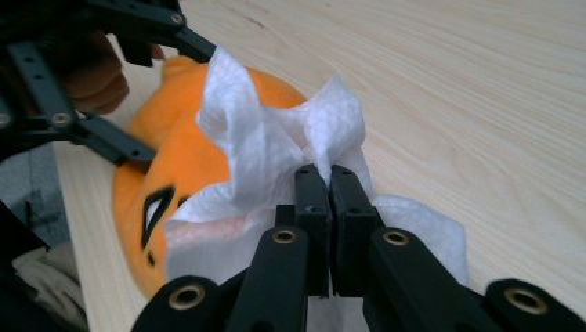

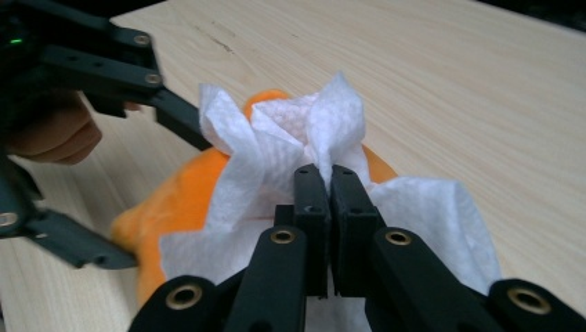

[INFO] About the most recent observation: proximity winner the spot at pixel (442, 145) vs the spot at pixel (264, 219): The spot at pixel (264, 219).
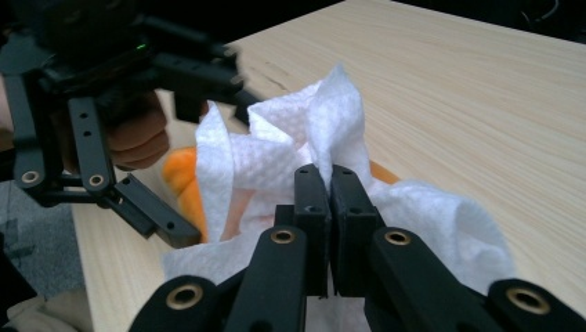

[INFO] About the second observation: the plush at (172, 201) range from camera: 121 millimeters.
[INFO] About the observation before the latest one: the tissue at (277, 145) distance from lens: 112 millimeters.
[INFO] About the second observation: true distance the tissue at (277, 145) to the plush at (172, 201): 49 millimeters.
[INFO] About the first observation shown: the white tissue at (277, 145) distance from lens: 112 millimeters.
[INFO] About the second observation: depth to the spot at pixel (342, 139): 124 millimeters.
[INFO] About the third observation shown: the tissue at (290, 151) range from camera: 118 millimeters.
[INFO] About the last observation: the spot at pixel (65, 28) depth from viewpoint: 144 millimeters.
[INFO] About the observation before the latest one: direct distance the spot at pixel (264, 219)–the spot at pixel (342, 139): 45 millimeters.
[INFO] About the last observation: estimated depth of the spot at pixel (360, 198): 81 millimeters.
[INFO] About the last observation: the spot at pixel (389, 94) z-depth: 351 millimeters.
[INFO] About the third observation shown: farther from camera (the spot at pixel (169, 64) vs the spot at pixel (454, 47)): The spot at pixel (454, 47).
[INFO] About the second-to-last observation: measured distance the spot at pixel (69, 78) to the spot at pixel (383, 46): 321 millimeters.
